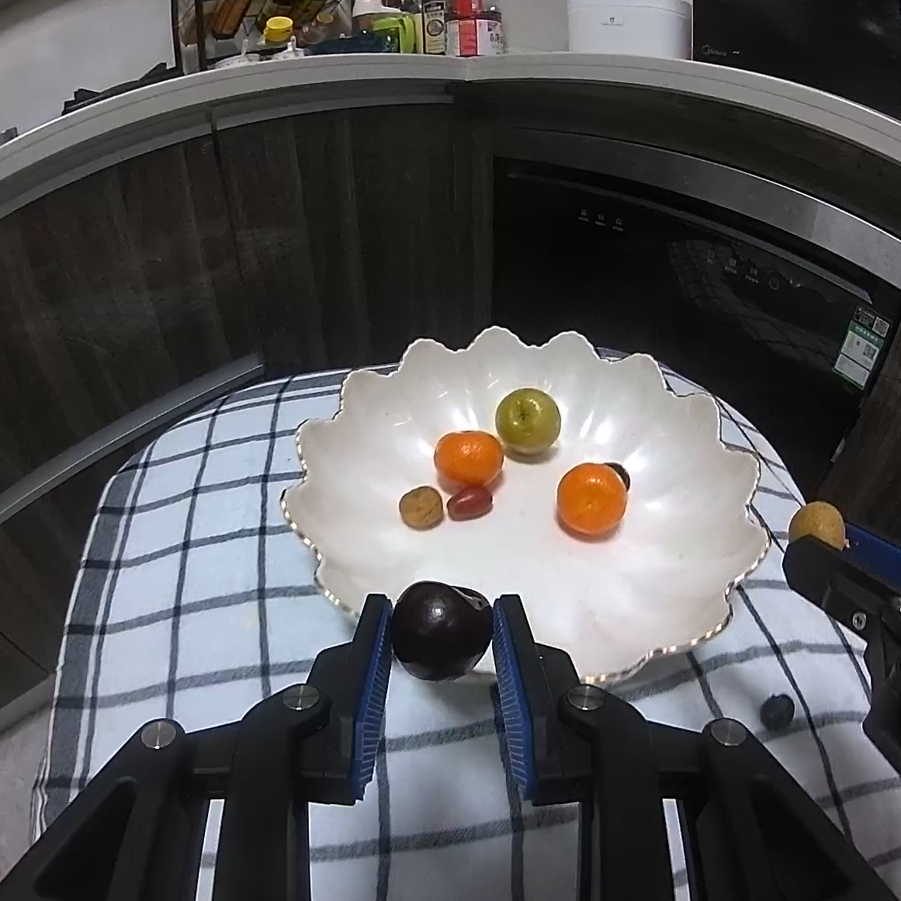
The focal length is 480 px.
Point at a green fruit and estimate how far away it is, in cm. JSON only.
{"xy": [527, 419], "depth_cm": 32.8}
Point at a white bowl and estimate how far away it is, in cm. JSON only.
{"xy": [663, 581], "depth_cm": 26.4}
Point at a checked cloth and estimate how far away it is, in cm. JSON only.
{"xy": [199, 550], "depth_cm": 30.4}
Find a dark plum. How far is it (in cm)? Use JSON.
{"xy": [439, 633], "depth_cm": 10.8}
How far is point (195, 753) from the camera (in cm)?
6.7
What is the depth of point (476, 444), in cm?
31.0
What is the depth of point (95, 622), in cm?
25.4
